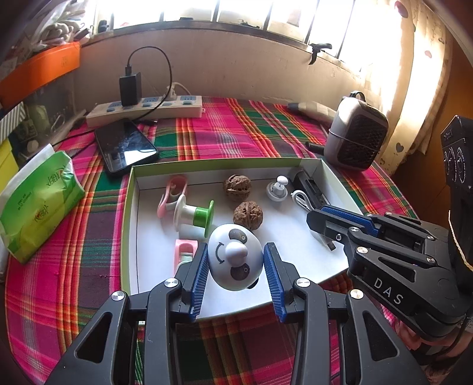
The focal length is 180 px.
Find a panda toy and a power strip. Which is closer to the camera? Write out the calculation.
Panda toy: at (235, 251), depth ≈ 10.5 cm
Power strip: at (188, 106), depth ≈ 30.7 cm
Depths: 10.5 < 30.7
Answer: panda toy
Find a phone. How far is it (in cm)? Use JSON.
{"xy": [124, 147], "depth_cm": 22.1}
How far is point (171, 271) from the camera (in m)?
0.139
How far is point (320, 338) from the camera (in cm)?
4.4
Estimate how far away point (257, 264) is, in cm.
11.1
